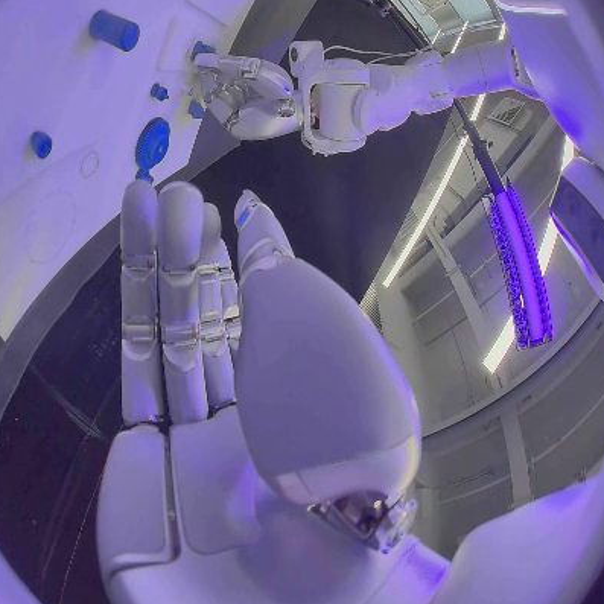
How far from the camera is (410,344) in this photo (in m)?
2.29

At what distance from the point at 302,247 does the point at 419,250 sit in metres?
2.41

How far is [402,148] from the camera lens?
109.4 centimetres

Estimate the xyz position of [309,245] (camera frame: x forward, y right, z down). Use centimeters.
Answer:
(125.1, 5.0, -27.9)

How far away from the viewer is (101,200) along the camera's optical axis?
14.9 centimetres

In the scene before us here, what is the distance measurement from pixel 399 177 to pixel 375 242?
1.268 feet

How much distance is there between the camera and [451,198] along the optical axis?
276.2cm

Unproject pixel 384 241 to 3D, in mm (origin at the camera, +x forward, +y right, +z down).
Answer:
(1311, 562, -319)

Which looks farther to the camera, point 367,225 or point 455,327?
point 455,327

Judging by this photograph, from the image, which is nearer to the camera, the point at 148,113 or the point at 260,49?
the point at 148,113

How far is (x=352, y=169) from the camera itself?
1099 mm

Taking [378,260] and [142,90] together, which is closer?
[142,90]

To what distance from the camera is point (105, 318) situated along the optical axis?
499 millimetres

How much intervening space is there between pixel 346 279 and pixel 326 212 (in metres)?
0.40

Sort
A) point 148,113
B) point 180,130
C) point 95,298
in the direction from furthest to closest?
point 95,298 → point 180,130 → point 148,113

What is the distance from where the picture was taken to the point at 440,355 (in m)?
2.33

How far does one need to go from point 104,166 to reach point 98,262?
5.15 inches

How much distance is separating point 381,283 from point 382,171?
1360 millimetres

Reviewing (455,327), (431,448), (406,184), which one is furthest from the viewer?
(455,327)

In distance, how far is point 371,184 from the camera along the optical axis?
1.15 m

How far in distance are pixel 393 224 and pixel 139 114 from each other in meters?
1.41

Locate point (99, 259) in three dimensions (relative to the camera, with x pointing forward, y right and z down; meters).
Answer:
(0.199, -0.290, -0.043)

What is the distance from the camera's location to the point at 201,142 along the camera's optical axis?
13.85 inches
